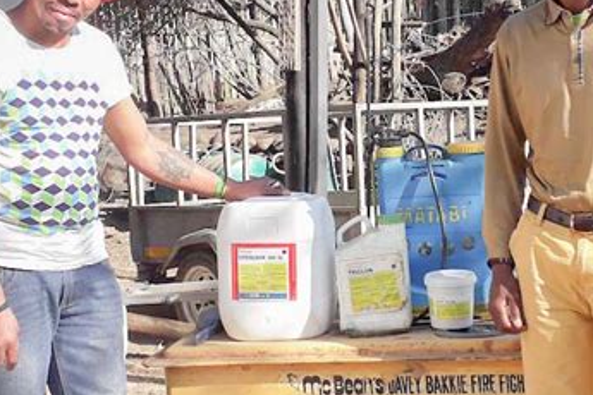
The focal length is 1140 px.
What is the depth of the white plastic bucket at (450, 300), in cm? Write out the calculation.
Edge pixels: (450, 269), (450, 331)
Physical span ≈ 20.6 cm
Apparent span = 331 − 269 = 62 px
Distance = focal length × physical span / apparent span = 1140 × 20.6 / 62 = 378.8 cm
